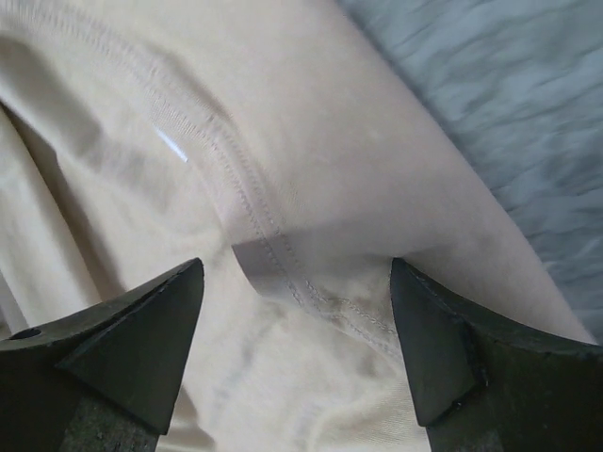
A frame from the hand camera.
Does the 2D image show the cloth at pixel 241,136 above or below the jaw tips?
above

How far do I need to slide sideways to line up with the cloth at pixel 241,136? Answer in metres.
left by 0.023 metres

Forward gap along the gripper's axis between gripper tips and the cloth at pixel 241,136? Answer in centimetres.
~4.6 centimetres

